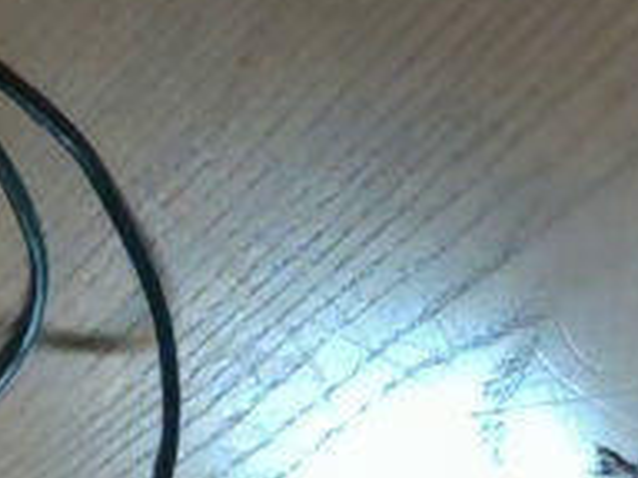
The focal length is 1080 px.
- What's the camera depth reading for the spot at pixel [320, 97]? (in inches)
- 10.5 in.
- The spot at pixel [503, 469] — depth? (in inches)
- 11.6 in.
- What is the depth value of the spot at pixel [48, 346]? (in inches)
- 10.9 in.
